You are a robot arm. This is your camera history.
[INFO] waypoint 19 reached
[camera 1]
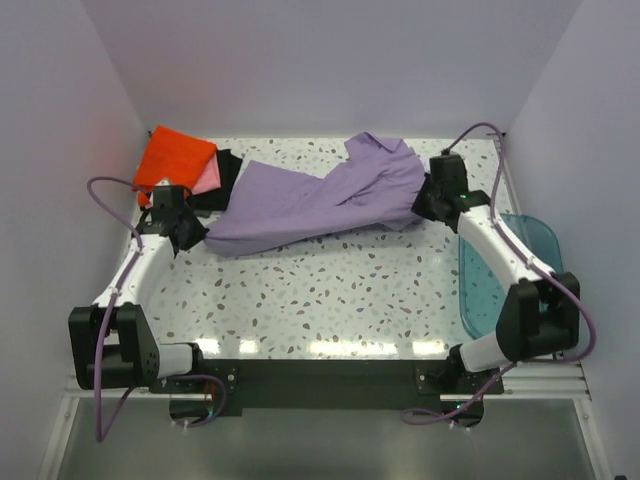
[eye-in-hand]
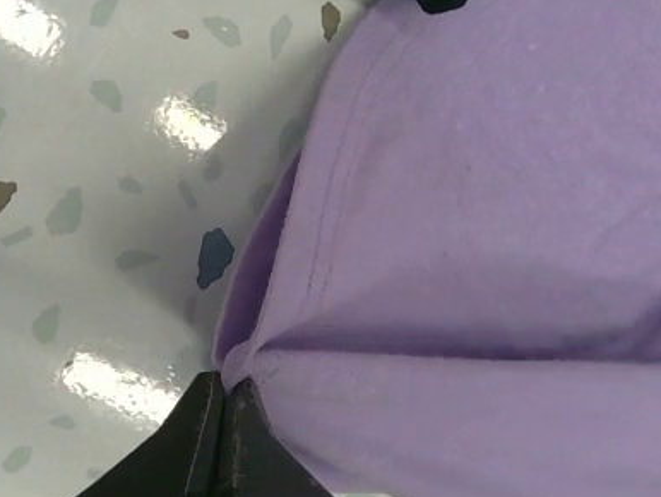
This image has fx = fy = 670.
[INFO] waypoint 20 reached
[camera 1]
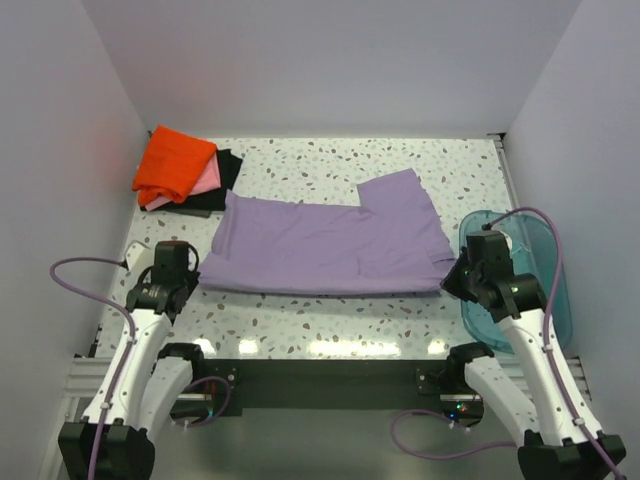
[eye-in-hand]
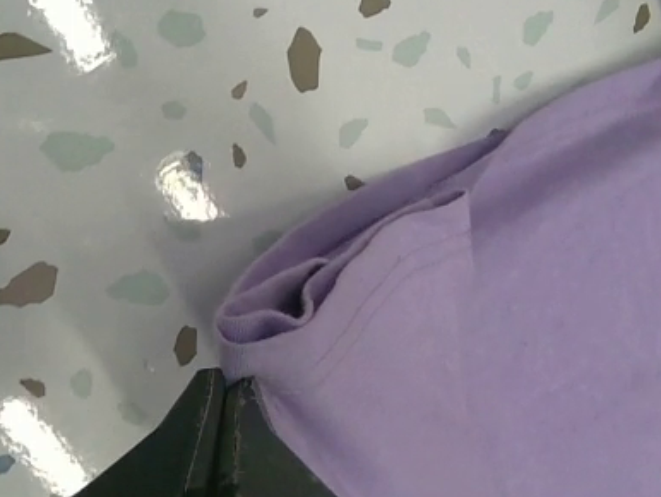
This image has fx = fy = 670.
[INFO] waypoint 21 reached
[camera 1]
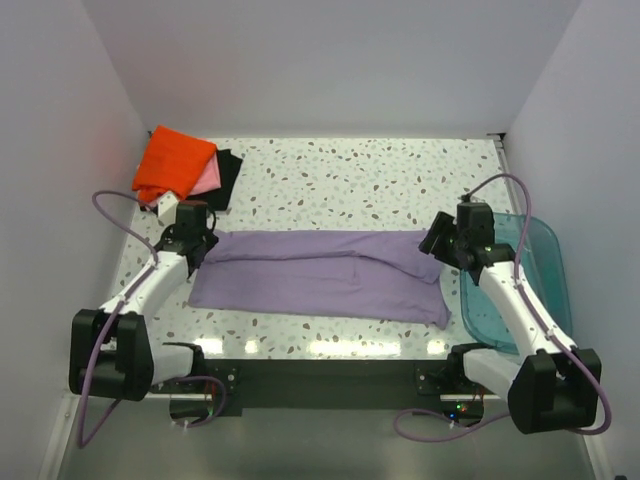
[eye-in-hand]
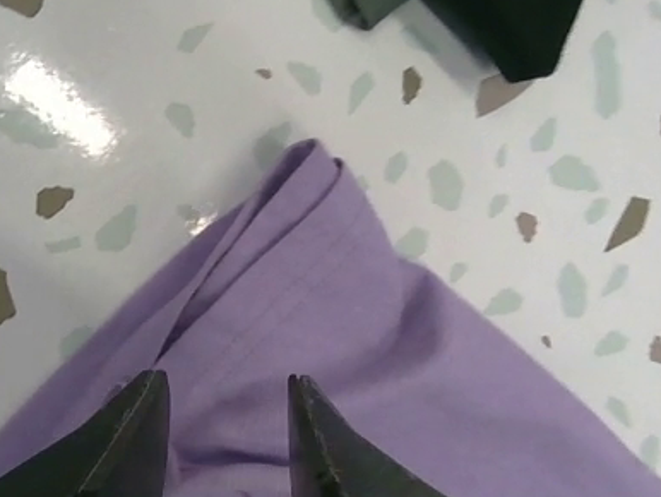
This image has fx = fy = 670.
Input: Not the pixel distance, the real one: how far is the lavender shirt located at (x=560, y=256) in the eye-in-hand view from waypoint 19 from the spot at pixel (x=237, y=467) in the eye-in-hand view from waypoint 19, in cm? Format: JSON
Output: {"result_cm": 22.4}
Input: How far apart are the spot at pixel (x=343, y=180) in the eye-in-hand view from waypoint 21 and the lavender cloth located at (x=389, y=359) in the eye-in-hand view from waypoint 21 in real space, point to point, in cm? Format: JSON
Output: {"result_cm": 6.1}
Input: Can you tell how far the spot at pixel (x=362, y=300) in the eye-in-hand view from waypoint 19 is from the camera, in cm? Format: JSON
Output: {"result_cm": 25.2}
